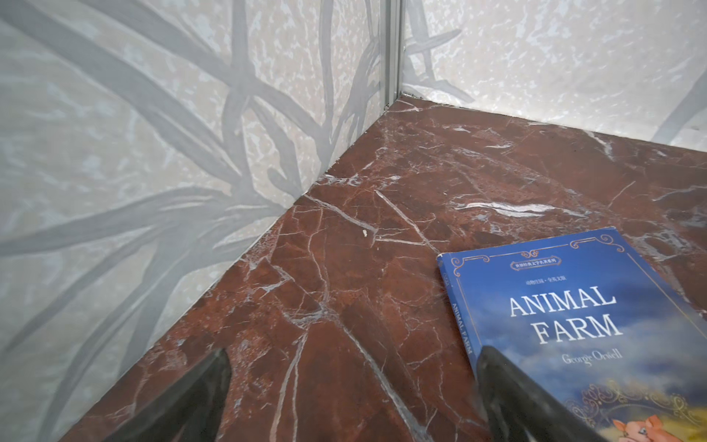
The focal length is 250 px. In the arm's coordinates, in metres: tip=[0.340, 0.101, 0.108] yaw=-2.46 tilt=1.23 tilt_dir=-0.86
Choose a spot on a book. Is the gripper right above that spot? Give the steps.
Book: at (565, 301)
Where the gripper would land: (363, 408)
Gap right in the picture ≈ 0.154 m
Gap up in the picture ≈ 0.057 m
Picture right, in the arm's axes = (cos(yaw), sin(yaw)) = (cos(-2.46), sin(-2.46)) = (-0.777, -0.630)
Picture up, in the arm's axes = (-sin(yaw), cos(yaw)) = (0.630, -0.777)
Move = gap right × picture right + gap up × picture up = 0.154 × (-0.777, -0.630) + 0.057 × (0.630, -0.777) = (-0.084, -0.141) m
Target = tip + move = (0.340, 0.101) + (-0.084, -0.141) = (0.256, -0.040) m
Length of the move = √((-0.084)² + (-0.141)²) = 0.164 m
Lined up (within 0.02 m)? 0.164 ≥ 0.02, so no
